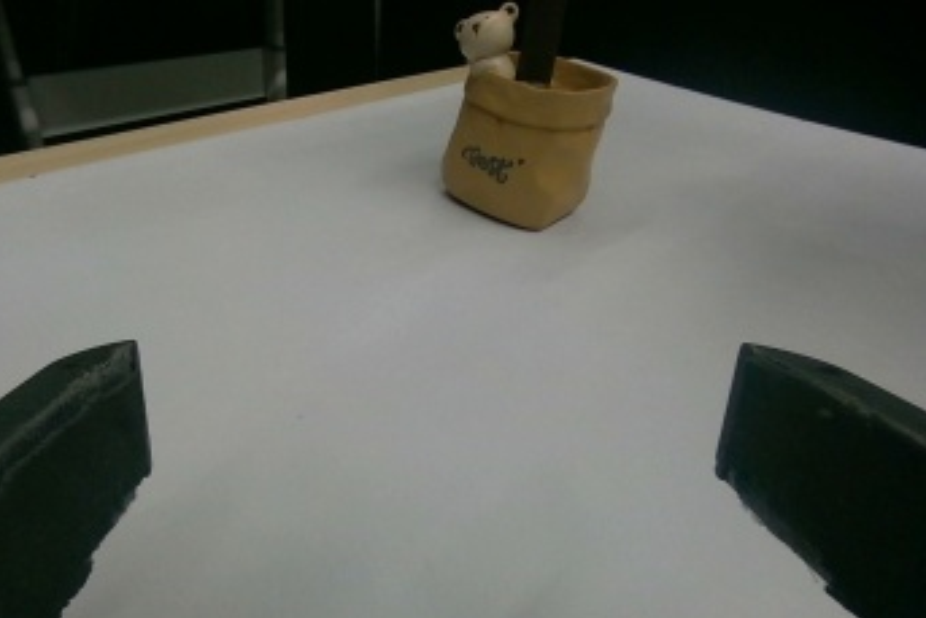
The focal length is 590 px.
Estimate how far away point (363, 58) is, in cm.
205.8
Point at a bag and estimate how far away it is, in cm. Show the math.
Pixel: (530, 128)
Endpoints: (501, 221), (541, 86)
Apparent span = sqrt((541 - 501)^2 + (221 - 86)^2) = 141 px
Physical span ≈ 7.3 cm
Distance = focal length * physical span / apparent span = 590 * 7.3 / 141 = 30.5 cm
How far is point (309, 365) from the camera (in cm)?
23.0
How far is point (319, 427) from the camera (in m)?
0.205
